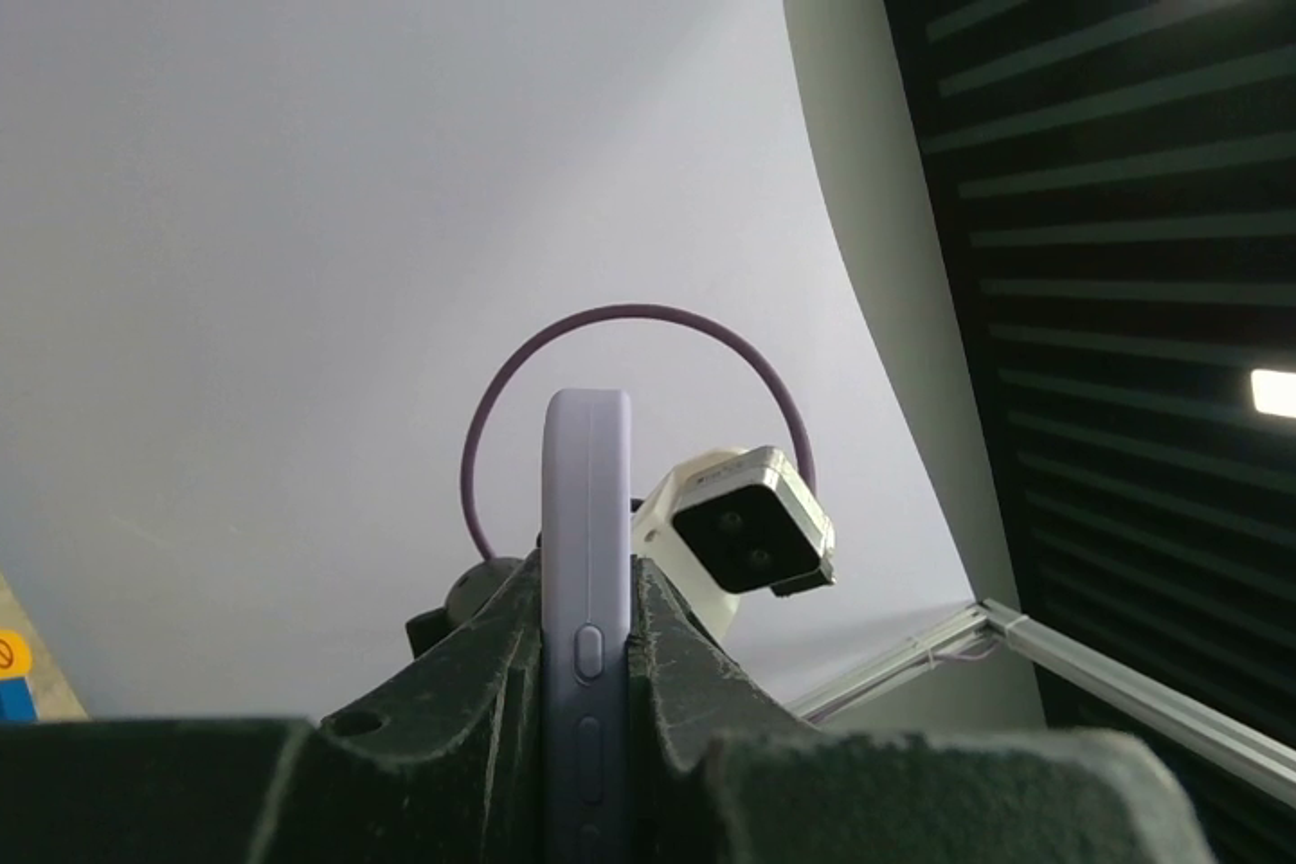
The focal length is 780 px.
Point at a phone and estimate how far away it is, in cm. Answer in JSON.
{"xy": [582, 558], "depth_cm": 10.0}
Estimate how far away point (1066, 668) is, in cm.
84.8
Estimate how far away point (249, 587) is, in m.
0.76
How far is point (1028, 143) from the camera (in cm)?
208.6
